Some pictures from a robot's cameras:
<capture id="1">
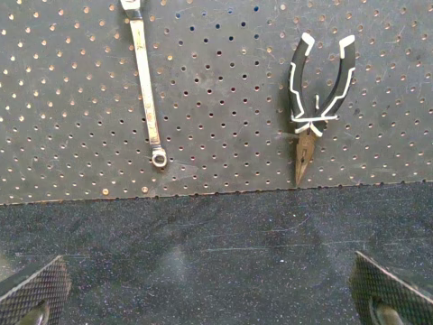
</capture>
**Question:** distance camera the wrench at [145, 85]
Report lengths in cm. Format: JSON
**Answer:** {"value_cm": 31.4}

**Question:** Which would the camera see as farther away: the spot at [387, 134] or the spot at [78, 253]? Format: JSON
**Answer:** {"value": "spot at [387, 134]"}

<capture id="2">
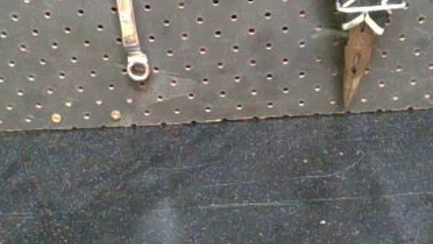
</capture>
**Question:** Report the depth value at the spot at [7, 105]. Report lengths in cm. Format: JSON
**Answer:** {"value_cm": 37.5}

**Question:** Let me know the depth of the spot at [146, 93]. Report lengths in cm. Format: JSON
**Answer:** {"value_cm": 36.9}

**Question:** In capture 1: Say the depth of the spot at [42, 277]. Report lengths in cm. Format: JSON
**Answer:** {"value_cm": 8.4}

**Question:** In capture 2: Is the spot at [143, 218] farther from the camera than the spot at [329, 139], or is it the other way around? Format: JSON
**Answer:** {"value": "spot at [329, 139]"}

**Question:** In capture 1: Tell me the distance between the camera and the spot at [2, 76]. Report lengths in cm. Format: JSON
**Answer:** {"value_cm": 31.0}

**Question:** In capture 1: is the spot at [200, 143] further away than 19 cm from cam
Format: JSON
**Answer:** {"value": true}

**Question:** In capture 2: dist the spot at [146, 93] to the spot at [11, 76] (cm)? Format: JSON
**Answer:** {"value_cm": 11.3}

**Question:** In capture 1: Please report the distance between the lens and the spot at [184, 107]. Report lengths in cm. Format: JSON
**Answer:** {"value_cm": 33.0}

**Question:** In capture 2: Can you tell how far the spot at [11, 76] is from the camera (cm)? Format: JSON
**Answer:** {"value_cm": 36.0}

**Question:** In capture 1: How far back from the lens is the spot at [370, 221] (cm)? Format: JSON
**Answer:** {"value_cm": 32.3}

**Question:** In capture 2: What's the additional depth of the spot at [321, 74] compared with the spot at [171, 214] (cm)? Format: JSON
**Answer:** {"value_cm": 5.6}

